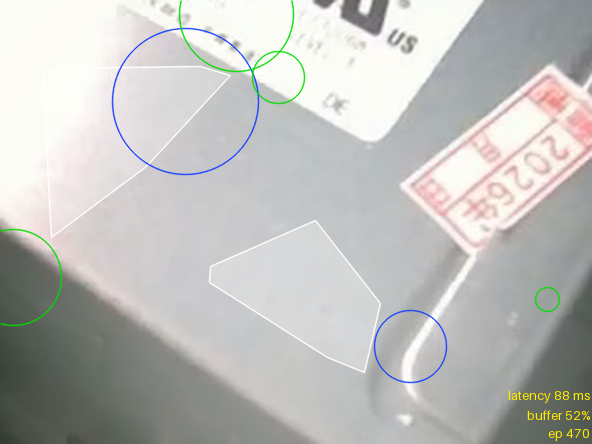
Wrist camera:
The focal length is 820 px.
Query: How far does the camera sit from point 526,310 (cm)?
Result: Roughly 5.2 centimeters
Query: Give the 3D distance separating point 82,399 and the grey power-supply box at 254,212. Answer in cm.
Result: Roughly 7.3 centimeters
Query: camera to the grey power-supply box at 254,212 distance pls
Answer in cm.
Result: Roughly 5.4 centimeters
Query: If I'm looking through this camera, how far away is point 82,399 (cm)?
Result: Roughly 11.6 centimeters
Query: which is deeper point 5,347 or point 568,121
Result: Point 5,347
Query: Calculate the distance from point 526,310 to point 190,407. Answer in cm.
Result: Roughly 2.7 centimeters
